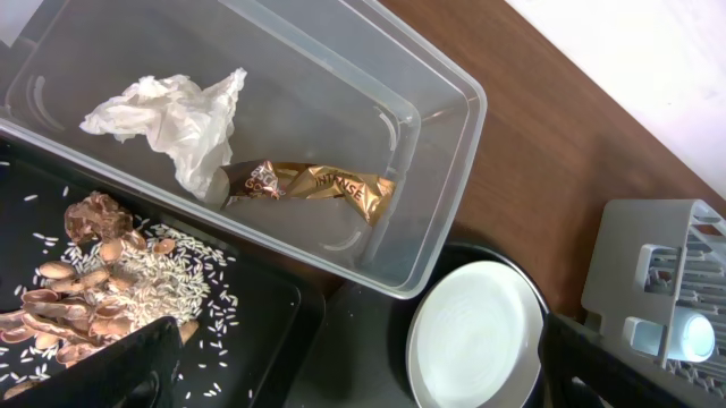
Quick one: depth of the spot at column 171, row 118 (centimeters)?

25.0 cm or so.

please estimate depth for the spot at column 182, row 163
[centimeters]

It's about 26.1 cm away.

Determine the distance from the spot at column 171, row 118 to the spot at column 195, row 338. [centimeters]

Roughly 17.4 cm.

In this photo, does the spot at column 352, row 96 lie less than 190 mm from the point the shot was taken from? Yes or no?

no

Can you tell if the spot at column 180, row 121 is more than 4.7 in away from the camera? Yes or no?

yes

